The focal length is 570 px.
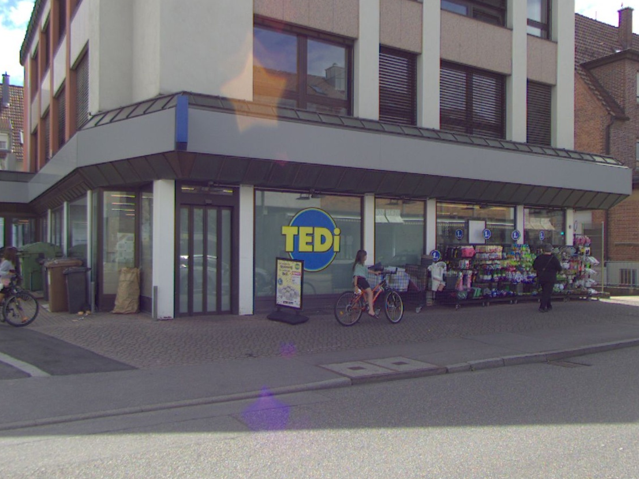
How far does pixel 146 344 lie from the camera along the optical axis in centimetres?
820

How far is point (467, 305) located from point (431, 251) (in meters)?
1.50

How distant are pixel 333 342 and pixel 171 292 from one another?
3440 millimetres

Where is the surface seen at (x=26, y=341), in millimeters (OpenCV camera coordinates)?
(-4226, 1418, 7907)

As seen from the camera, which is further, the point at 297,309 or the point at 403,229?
the point at 403,229

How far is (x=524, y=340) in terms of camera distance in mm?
9682

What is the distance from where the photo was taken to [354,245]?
510 inches

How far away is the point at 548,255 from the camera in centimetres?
1388

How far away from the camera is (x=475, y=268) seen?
14.6m

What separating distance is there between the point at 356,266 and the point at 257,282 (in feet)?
6.92

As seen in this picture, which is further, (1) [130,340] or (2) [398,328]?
(2) [398,328]

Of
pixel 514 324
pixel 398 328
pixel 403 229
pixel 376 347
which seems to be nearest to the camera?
pixel 376 347

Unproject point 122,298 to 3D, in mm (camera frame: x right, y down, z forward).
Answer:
(-4012, 1148, 11273)

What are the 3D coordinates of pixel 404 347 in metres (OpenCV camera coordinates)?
(1.31, 1.62, 8.92)

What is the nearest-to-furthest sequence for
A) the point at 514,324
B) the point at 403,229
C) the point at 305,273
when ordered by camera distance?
the point at 514,324 → the point at 305,273 → the point at 403,229

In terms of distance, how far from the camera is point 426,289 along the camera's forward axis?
14142 millimetres

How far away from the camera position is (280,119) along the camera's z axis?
35.0 feet

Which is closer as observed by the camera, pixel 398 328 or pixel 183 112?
pixel 183 112

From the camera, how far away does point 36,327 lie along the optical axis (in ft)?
29.0

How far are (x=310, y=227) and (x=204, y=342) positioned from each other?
4.37 meters

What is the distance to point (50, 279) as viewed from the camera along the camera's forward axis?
11.6 m

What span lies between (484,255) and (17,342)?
435 inches

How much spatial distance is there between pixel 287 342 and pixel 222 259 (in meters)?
2.99
